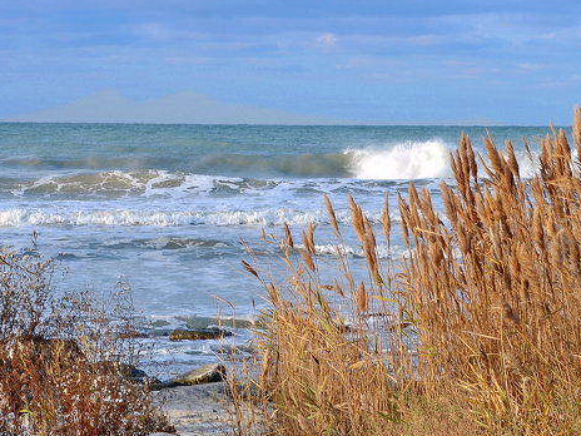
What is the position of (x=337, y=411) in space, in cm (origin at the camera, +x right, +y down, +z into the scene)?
(24, 99, 594)

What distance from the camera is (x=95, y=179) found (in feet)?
101

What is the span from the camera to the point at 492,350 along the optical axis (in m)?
5.45

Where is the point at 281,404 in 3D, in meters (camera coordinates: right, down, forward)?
(-0.05, 1.01, 6.29)

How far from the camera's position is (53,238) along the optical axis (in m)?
19.5

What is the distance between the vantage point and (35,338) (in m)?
6.84

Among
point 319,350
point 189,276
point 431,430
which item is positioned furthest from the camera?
point 189,276

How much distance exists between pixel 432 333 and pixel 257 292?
7.74 m

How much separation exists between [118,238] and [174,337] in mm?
8831

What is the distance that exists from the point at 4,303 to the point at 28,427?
194cm

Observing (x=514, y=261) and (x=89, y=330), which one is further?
(x=89, y=330)

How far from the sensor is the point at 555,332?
5.26 meters

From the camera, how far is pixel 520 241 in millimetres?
5509

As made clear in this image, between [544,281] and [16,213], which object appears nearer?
[544,281]

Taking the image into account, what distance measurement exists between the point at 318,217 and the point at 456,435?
60.5ft

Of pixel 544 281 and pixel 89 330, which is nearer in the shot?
pixel 544 281

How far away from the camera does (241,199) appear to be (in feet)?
88.0

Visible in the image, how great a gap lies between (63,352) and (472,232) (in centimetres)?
237

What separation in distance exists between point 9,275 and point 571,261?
11.4ft

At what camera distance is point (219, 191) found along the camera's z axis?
29.0m

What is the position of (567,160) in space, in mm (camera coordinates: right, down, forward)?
(1352, -277, 5668)

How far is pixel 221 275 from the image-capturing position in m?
15.2

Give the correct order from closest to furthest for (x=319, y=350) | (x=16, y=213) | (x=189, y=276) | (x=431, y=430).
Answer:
(x=431, y=430) → (x=319, y=350) → (x=189, y=276) → (x=16, y=213)
